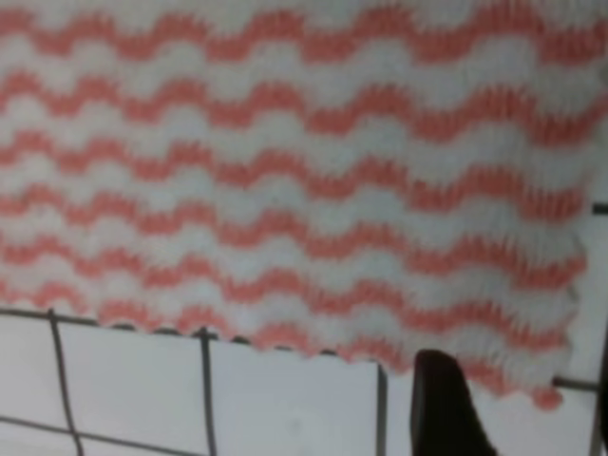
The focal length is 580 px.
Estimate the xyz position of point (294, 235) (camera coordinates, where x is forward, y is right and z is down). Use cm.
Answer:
(12.8, 0.0, -0.2)

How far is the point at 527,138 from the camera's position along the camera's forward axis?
0.353ft

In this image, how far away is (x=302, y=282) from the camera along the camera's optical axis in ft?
0.430

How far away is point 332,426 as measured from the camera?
0.481 feet

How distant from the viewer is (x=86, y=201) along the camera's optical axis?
5.59 inches

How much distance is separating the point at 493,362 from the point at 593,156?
4.7cm

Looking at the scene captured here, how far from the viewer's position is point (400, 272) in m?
0.123

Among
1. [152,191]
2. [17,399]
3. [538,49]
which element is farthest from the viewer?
[17,399]

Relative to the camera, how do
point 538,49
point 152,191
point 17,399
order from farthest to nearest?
point 17,399 > point 152,191 > point 538,49

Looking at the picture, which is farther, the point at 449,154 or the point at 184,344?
the point at 184,344

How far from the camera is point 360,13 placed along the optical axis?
110 mm

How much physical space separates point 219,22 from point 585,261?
0.284 ft

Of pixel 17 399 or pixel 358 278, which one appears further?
pixel 17 399

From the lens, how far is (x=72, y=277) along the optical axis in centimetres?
15.2

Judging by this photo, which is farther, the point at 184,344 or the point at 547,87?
the point at 184,344

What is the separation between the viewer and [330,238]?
0.125 m

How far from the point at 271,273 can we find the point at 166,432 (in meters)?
0.064

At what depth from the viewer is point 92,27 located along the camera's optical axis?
127 mm

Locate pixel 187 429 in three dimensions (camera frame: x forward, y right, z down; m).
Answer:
(0.161, -0.029, 0.051)

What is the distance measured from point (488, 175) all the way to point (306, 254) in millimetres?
41

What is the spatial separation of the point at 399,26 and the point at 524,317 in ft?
0.206

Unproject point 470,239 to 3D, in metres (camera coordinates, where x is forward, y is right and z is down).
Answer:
(0.116, 0.036, -0.001)
